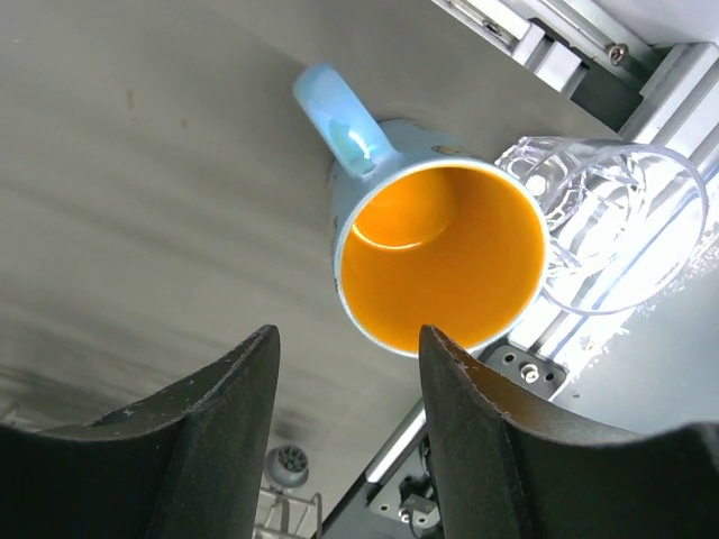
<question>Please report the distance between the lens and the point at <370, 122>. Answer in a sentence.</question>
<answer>The point at <370, 122> has a depth from the camera of 156 millimeters.</answer>
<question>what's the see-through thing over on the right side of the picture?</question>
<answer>a clear glass</answer>
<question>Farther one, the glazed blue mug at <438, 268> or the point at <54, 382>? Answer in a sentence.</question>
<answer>Comparing how far the glazed blue mug at <438, 268> and the point at <54, 382> are from the camera, the farther is the point at <54, 382>.</answer>
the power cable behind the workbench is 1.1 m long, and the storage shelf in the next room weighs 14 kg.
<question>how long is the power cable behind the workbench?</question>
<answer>1.1 m</answer>
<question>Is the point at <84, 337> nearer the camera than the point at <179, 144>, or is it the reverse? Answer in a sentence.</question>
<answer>Comparing the point at <84, 337> and the point at <179, 144>, the smaller distance from the camera belongs to the point at <179, 144>.</answer>
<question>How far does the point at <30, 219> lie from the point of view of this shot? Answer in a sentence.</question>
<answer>Along the camera's viewing axis, the point at <30, 219> is 259 millimeters out.</answer>
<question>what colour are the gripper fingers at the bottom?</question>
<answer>black</answer>
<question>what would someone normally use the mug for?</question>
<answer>drinking hot drinks</answer>
